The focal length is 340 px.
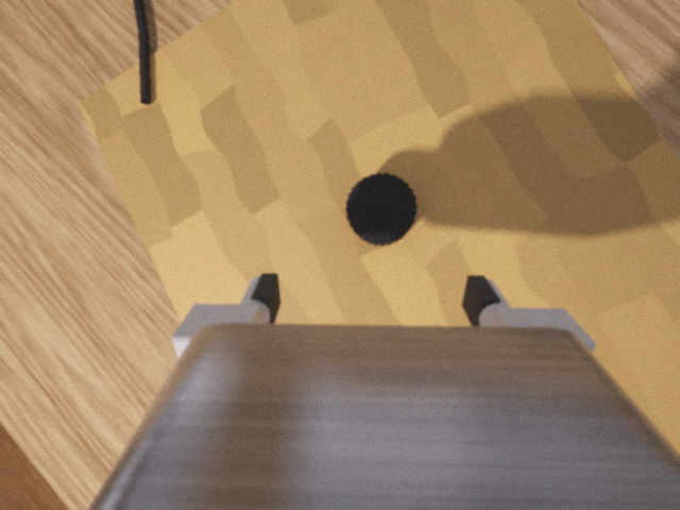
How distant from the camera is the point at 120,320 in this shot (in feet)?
0.784

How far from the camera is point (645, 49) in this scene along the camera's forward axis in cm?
20.1

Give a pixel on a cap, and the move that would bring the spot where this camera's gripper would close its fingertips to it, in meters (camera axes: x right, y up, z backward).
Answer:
(381, 208), offset (0.010, 0.041, -0.044)

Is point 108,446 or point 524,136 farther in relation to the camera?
point 108,446

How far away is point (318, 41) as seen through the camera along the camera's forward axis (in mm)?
225

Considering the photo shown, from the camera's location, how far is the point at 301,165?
0.224m

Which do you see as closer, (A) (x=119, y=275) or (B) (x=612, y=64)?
(B) (x=612, y=64)

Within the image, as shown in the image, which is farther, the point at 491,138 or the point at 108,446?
the point at 108,446

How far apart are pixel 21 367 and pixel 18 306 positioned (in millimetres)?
44

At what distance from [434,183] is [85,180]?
9.69 inches

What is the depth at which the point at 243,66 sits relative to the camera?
23.1 centimetres

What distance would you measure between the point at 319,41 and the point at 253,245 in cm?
14.2

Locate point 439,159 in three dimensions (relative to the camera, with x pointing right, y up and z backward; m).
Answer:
(0.062, 0.060, -0.213)

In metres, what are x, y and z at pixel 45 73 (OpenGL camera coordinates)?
(-0.220, 0.135, -0.253)

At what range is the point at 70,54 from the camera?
0.250 m

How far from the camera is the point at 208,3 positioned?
237 millimetres

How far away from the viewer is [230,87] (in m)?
0.232

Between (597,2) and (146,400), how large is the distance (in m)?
0.386
